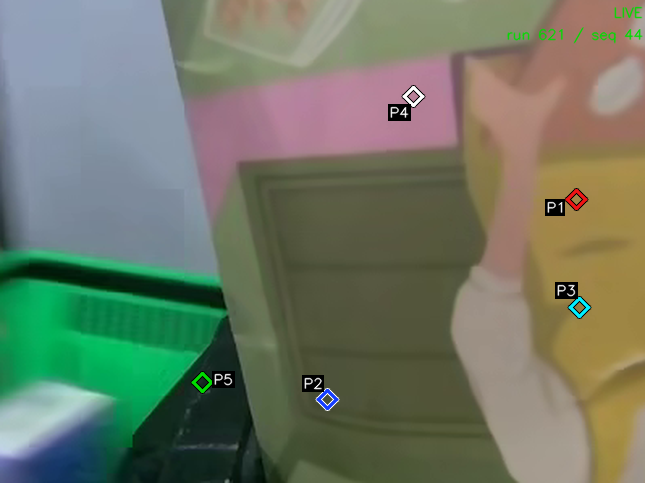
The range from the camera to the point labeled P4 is 5cm.
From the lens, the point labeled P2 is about 6cm away.
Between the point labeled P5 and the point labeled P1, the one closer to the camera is the point labeled P1.
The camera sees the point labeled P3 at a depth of 5cm.
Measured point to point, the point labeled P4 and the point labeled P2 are 3cm apart.
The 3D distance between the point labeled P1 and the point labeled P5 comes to 4cm.
